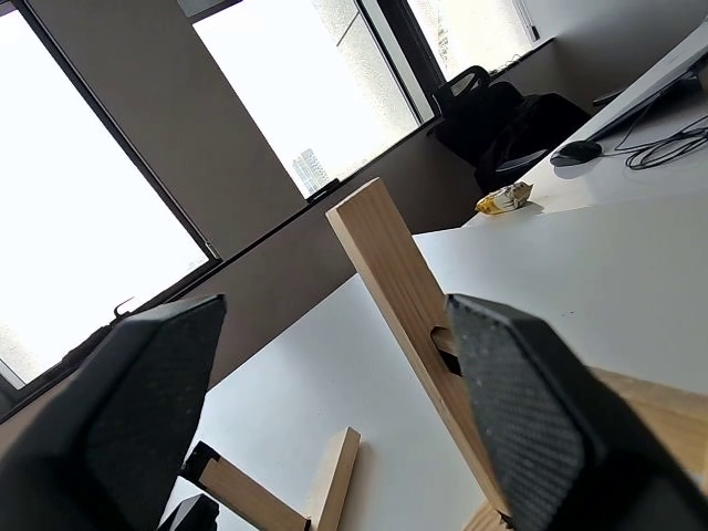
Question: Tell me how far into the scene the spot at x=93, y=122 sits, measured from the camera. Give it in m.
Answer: 1.340 m

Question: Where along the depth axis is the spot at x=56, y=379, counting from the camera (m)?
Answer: 1.285 m

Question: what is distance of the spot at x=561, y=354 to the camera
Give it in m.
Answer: 0.063 m

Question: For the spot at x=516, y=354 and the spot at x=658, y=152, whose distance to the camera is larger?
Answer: the spot at x=658, y=152

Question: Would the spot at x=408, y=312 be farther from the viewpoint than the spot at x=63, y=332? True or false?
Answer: false

